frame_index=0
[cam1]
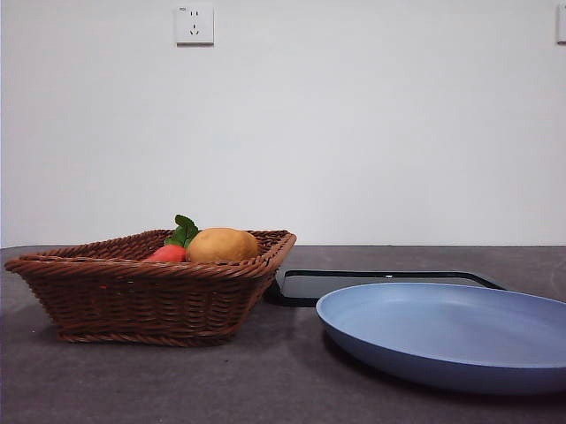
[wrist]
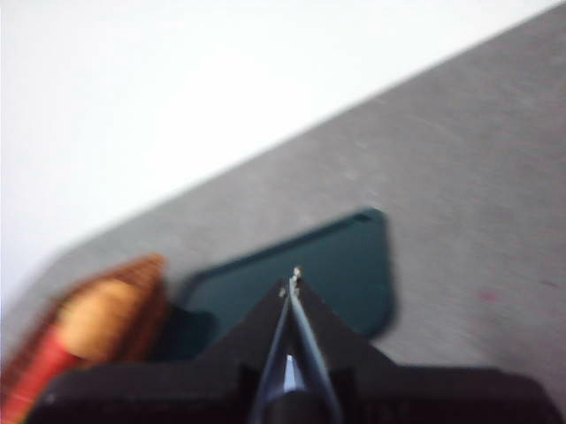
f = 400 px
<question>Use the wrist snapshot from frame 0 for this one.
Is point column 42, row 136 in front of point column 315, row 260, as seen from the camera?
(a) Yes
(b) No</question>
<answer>(b) No</answer>
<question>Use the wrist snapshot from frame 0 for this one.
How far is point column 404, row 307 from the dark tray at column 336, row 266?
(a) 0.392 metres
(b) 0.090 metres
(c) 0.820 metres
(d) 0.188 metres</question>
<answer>(b) 0.090 metres</answer>
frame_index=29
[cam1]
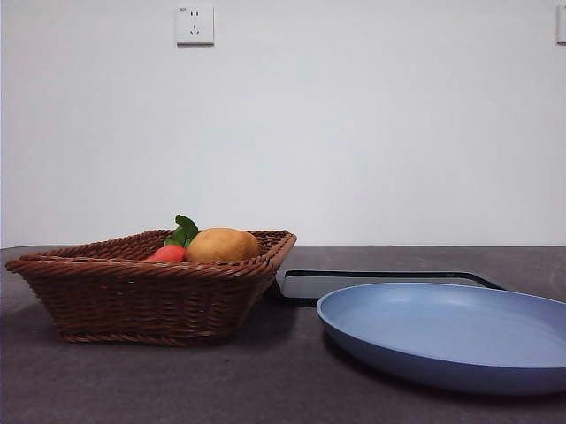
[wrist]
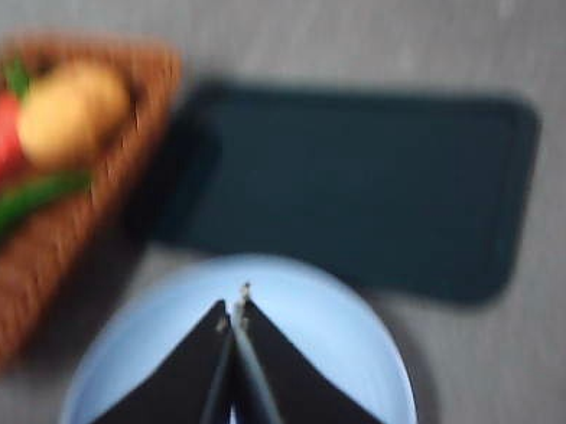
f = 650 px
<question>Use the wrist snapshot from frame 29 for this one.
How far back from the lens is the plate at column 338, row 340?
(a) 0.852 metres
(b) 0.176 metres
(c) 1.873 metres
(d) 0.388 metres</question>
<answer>(d) 0.388 metres</answer>
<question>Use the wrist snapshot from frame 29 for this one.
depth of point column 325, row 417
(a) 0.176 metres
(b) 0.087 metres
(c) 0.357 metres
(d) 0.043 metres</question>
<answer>(b) 0.087 metres</answer>
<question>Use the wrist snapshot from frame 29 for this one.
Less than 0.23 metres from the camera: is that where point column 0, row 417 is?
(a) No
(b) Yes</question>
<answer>(a) No</answer>
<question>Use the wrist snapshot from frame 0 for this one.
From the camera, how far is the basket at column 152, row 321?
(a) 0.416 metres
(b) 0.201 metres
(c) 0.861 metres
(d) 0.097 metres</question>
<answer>(a) 0.416 metres</answer>
